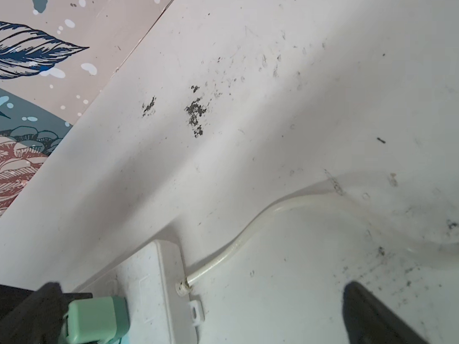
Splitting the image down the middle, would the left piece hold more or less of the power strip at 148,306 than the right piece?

More.

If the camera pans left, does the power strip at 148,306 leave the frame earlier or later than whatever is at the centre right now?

Later.

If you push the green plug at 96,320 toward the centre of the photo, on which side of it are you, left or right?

Left.

